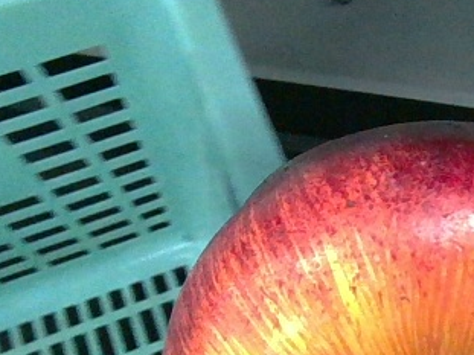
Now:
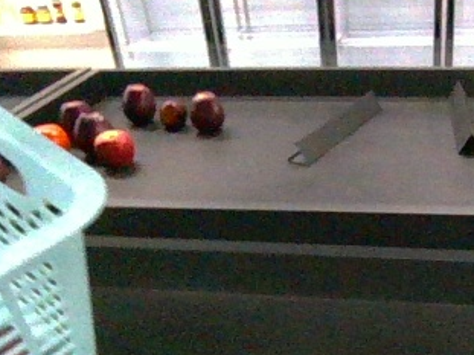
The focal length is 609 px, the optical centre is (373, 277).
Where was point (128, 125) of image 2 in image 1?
out of view
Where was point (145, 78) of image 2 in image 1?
out of view
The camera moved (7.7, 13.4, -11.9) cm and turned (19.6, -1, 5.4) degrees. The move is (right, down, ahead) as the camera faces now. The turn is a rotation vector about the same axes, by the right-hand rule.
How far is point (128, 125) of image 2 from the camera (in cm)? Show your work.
Match in image 1: out of view, so can't triangulate
Estimated depth ≈ 138.3 cm
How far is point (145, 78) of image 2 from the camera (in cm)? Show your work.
Match in image 1: out of view, so can't triangulate
Estimated depth ≈ 156.1 cm
